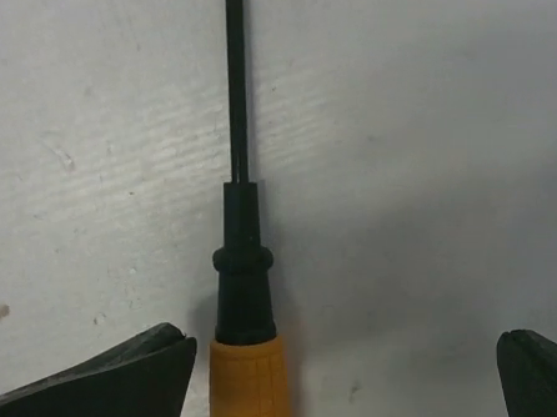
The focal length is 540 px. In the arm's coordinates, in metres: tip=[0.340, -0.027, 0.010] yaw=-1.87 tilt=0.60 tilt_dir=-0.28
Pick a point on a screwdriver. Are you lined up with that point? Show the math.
Screwdriver: pixel (249, 371)
Spot straight below the gripper: (342, 323)
Gap right in the picture: about -0.024 m
Gap up in the picture: about -0.007 m
Picture right, in the arm's axes = (cos(yaw), sin(yaw)) = (cos(-1.87), sin(-1.87)) = (-0.295, -0.956)
Picture up, in the arm's axes = (-sin(yaw), cos(yaw)) = (0.956, -0.295)
Move = gap right * picture right + gap up * picture up = -0.024 * (-0.295, -0.956) + (-0.007) * (0.956, -0.295) = (0.000, 0.025) m
New position = tip + move = (0.340, -0.027) + (0.000, 0.025) = (0.340, -0.002) m
Distance to move = sqrt(0.000^2 + 0.025^2) = 0.025 m
Lined up (within 0.02 m)? 0.025 >= 0.02, so no
